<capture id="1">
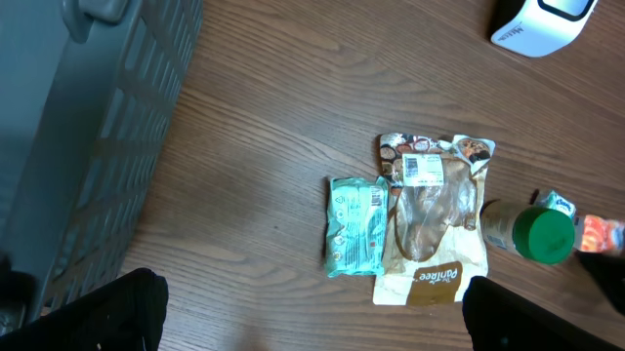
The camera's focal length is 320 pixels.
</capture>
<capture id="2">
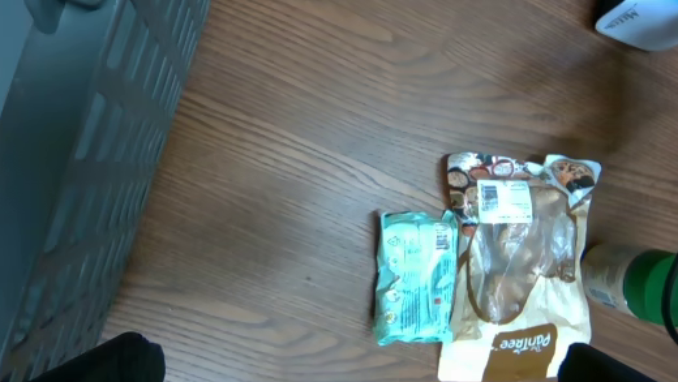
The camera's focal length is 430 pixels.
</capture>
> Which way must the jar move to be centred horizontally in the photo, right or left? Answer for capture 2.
left
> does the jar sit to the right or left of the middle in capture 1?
right
